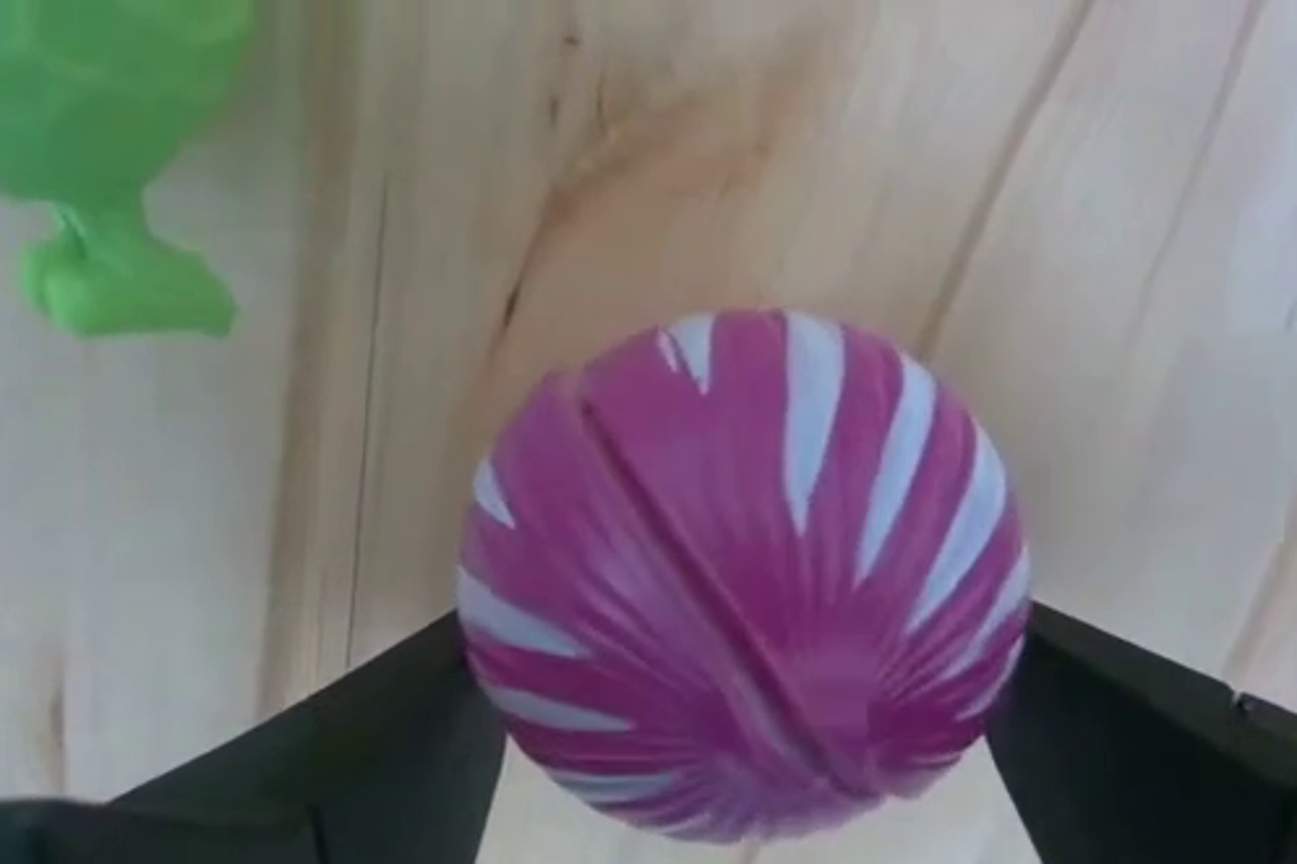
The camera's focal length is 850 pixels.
Shove the green fruit located at column 40, row 100 away from the purple-and-white striped ball: does it go left or right in this picture?
left
Sweeping your eyes left to right across the picture, which one do you see second, the green fruit located at column 40, row 100 or the purple-and-white striped ball?
the purple-and-white striped ball
